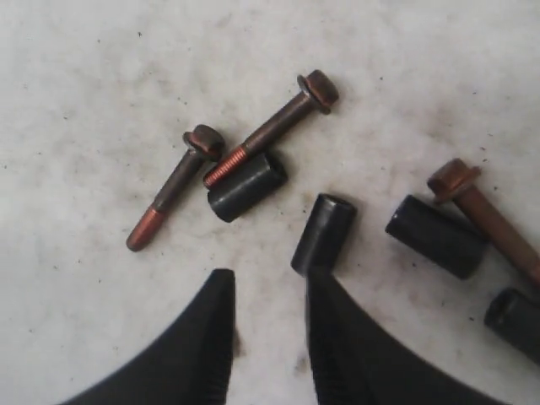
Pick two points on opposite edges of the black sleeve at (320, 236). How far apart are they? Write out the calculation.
Real size ≈ 1.7 cm
Edge pixels: (304, 230), (342, 245)
Apparent size = √((342 − 304)² + (245 − 230)²) = 41 px
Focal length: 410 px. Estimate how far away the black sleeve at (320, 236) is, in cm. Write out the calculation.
Distance from the camera = focal length × real size ÷ apparent size = 410 × 1.7 ÷ 41 = 17.0 cm
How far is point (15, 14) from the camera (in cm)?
23.6
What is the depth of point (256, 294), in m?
0.19
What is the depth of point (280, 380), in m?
0.19
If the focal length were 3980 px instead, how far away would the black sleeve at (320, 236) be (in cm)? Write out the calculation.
Distance from the camera = focal length × real size ÷ apparent size = 3980 × 1.7 ÷ 41 = 165.0 cm
